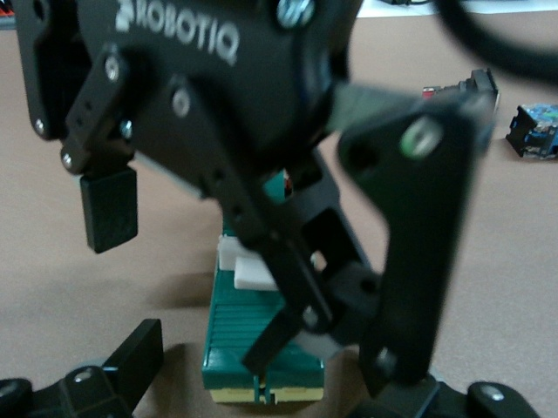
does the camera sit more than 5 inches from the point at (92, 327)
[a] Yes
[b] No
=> a
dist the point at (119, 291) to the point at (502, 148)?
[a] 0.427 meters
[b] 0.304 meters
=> b
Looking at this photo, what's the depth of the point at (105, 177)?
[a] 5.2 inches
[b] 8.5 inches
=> a
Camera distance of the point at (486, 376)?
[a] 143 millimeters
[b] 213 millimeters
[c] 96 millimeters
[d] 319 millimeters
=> a
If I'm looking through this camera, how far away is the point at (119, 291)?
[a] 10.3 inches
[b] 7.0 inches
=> b
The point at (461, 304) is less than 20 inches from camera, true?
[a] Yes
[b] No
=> a
